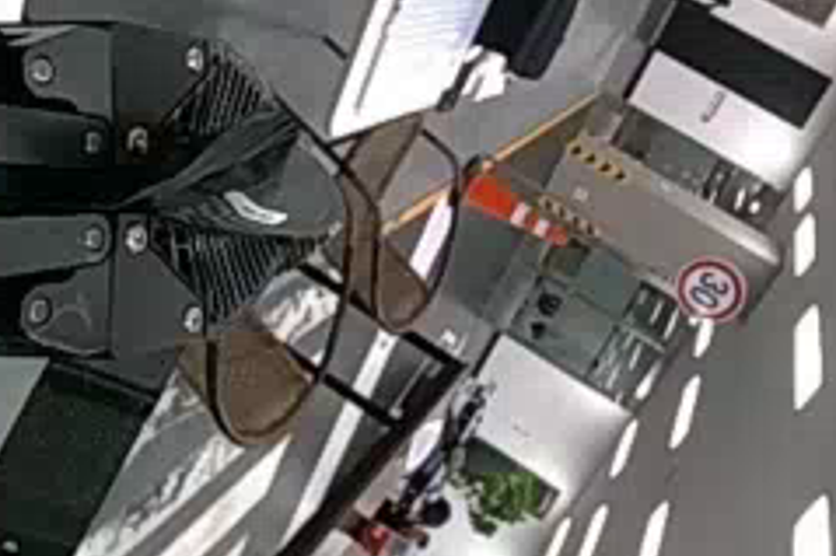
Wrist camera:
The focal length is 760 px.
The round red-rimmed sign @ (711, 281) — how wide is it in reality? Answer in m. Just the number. 0.44
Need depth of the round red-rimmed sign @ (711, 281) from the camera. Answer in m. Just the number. 4.92
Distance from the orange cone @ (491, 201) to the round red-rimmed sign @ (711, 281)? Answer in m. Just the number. 1.53
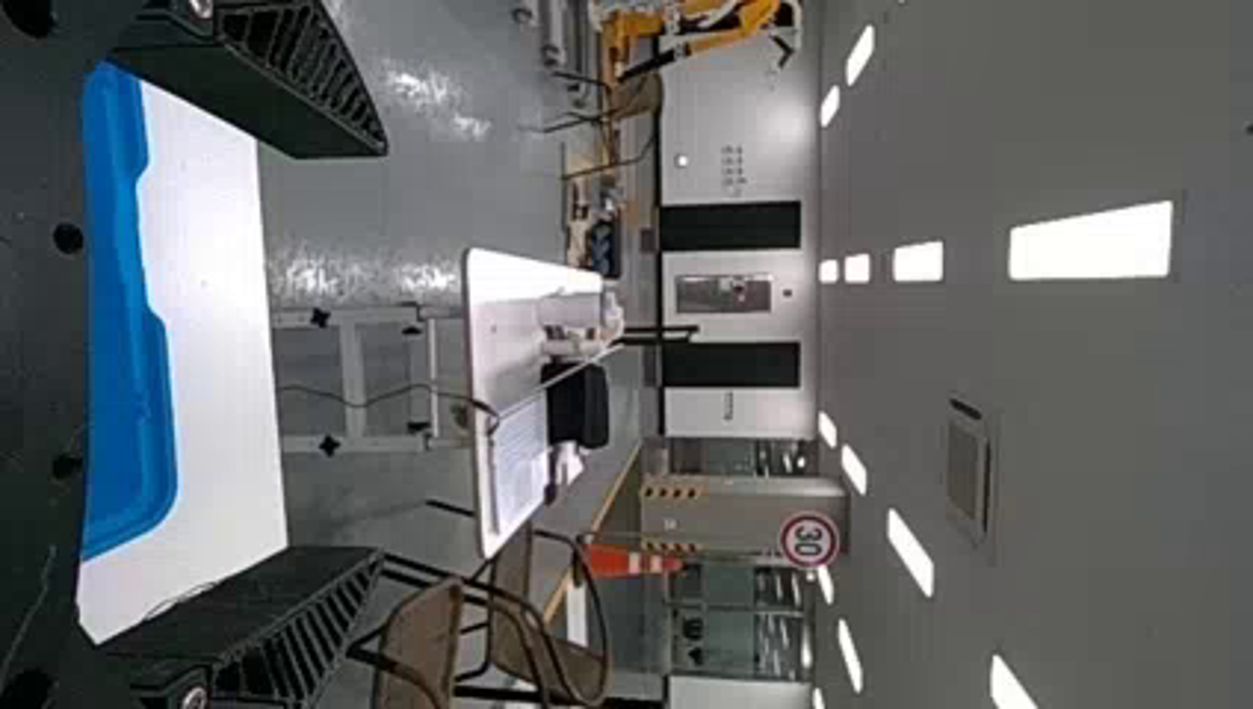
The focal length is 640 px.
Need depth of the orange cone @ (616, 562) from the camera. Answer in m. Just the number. 4.88
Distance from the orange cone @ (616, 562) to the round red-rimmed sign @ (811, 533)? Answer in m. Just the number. 1.51
